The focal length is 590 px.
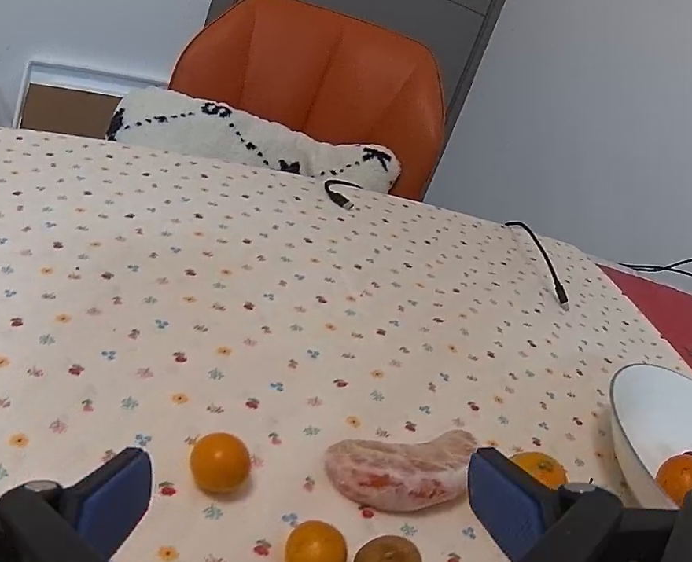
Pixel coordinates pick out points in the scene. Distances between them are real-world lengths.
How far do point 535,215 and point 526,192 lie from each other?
87mm

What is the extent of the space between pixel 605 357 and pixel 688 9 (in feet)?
3.559

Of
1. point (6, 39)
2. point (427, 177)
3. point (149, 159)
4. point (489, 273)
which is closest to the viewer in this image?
point (149, 159)

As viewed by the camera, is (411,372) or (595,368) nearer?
(411,372)

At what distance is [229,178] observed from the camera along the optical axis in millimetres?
536

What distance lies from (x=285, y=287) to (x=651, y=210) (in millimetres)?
1073

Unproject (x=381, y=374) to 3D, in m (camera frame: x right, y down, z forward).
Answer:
(0.021, 0.055, 0.343)

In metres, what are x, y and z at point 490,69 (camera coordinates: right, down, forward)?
(0.477, -0.697, 1.801)

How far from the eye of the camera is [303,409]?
0.296 meters

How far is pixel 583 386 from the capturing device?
1.400ft

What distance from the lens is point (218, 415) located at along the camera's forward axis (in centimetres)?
27.0

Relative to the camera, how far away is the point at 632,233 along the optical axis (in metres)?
1.219

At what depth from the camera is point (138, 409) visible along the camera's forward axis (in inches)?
9.98

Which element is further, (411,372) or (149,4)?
(149,4)

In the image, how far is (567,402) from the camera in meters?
0.396

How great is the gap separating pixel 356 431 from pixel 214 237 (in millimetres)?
198

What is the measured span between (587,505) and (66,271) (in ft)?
1.035

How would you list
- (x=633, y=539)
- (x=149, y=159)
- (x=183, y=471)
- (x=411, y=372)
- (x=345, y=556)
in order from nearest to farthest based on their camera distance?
(x=633, y=539), (x=345, y=556), (x=183, y=471), (x=411, y=372), (x=149, y=159)

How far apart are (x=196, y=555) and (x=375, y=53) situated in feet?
3.157

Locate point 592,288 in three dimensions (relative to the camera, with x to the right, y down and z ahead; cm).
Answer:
(28.4, 0.6, 63.3)

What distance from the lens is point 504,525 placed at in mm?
115

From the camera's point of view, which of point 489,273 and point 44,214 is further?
point 489,273

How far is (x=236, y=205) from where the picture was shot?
485mm
